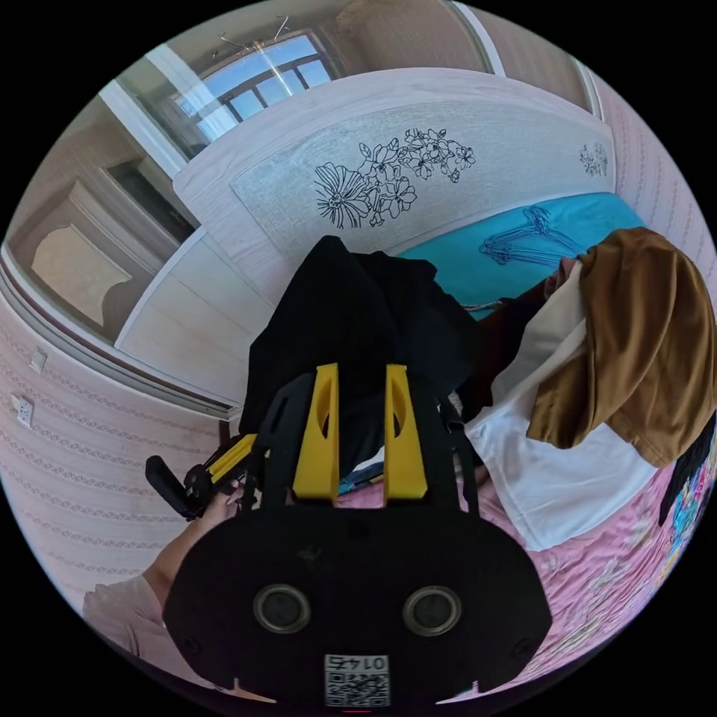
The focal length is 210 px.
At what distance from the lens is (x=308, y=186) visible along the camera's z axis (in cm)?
39.6

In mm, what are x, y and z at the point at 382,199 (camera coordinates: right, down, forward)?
(71, -443, 459)

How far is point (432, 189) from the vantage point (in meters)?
0.449

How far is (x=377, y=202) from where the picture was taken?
0.464 m

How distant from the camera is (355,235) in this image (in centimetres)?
53.7

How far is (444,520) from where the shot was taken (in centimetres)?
4.4

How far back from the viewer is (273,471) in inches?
2.49

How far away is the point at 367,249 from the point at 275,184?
32.1 cm

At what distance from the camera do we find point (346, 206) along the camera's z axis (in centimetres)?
46.0

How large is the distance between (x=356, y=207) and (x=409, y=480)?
24.04 inches

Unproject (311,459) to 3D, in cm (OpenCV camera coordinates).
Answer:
(-1.6, 3.3, 6.9)

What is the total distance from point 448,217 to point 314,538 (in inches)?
30.58

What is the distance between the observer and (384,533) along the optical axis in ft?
0.141

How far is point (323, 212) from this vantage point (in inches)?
18.19

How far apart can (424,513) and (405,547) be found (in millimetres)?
11

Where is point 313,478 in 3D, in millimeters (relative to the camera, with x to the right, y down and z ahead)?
(-14, 37, 63)

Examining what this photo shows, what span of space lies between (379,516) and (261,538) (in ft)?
0.105

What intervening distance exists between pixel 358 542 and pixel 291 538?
0.017m
